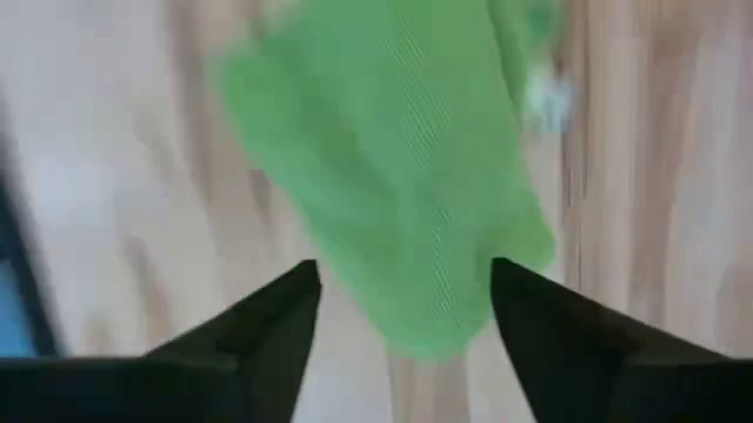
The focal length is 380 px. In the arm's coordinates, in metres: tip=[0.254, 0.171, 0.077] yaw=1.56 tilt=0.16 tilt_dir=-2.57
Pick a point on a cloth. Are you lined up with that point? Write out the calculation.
Cloth: pixel (388, 176)
Where the gripper would land: (413, 250)
Offset right in the picture ≈ -0.008 m
Offset up in the picture ≈ 0.025 m
Picture right, in the arm's axes = (cos(yaw), sin(yaw)) = (cos(1.56), sin(1.56)) = (0.011, 1.000)
Picture up, in the arm's axes = (-sin(yaw), cos(yaw)) = (-1.000, 0.011)
Move = offset right × picture right + offset up × picture up = -0.008 × (0.011, 1.000) + 0.025 × (-1.000, 0.011) = (-0.025, -0.008) m
Target = tip + move = (0.254, 0.171) + (-0.025, -0.008) = (0.229, 0.163) m
Length of the move = √((-0.025)² + (-0.008)²) = 0.026 m
Lined up (within 0.02 m)? 0.026 ≥ 0.02, so no
